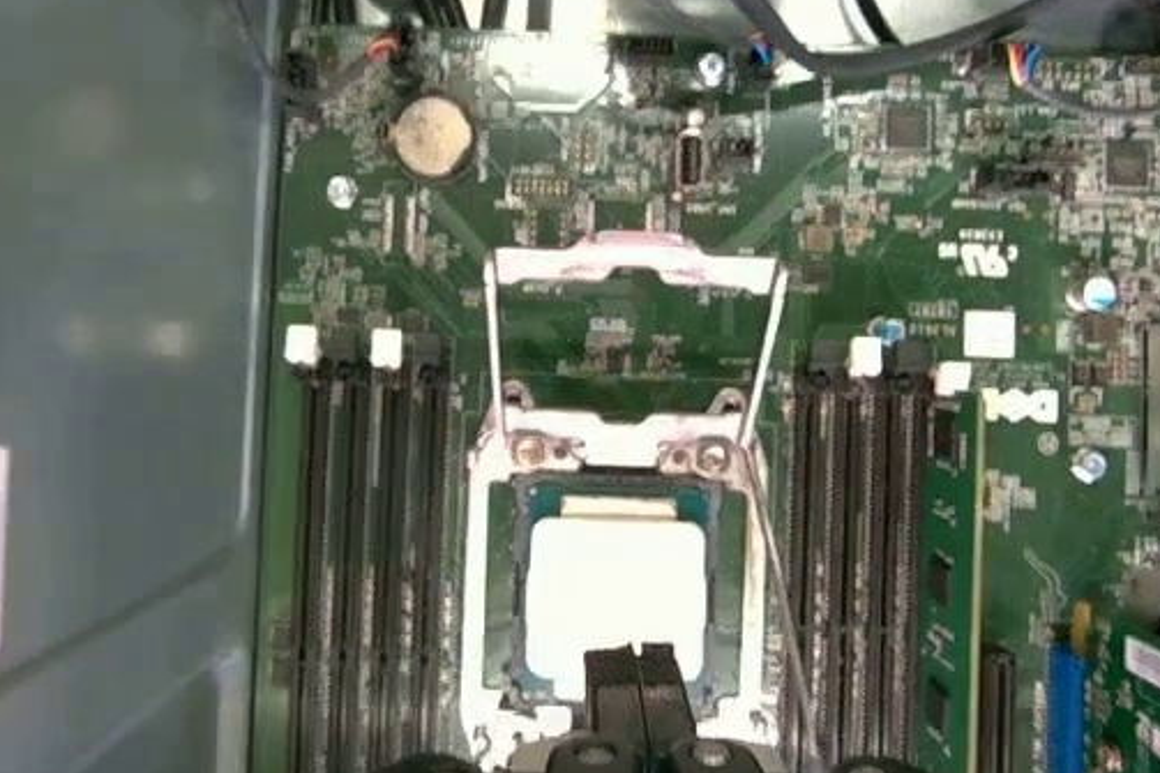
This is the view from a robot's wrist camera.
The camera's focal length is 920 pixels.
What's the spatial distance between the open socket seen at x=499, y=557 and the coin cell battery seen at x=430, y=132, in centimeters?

10.9 centimeters

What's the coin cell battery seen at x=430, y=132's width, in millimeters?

22 millimeters

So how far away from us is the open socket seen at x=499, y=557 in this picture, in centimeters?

23.1 centimeters

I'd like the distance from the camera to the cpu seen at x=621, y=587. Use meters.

0.223 meters

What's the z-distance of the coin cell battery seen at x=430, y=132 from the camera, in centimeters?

23.2 centimeters

